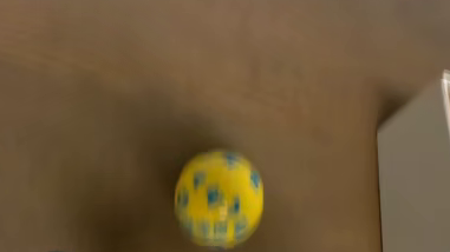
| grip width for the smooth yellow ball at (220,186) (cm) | 6.0 |
